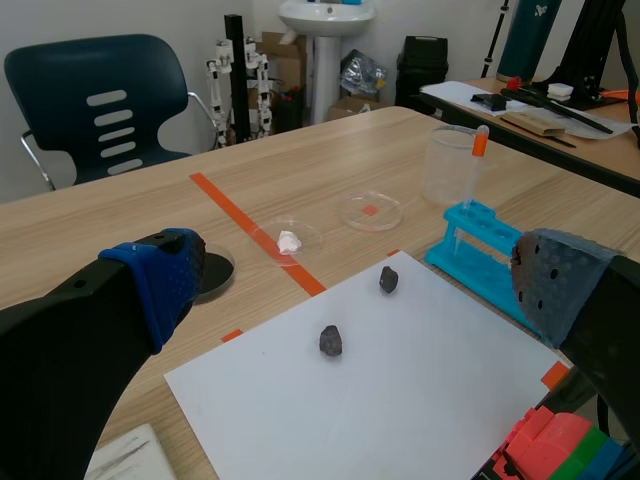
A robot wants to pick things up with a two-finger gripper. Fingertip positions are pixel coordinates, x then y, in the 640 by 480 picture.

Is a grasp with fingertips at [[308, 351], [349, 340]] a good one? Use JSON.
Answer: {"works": true}

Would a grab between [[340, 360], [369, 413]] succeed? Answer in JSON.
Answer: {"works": false, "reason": "misses"}

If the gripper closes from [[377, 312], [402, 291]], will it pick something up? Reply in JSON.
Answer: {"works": false, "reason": "misses"}

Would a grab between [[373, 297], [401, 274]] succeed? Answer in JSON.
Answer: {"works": true}

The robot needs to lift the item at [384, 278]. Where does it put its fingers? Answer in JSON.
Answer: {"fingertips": [[370, 281], [406, 287]]}

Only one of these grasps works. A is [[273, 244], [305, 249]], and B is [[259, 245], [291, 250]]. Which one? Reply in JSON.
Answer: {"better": "A", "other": "finger_hits_object"}

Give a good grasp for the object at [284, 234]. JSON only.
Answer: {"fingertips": [[270, 243], [308, 247]]}

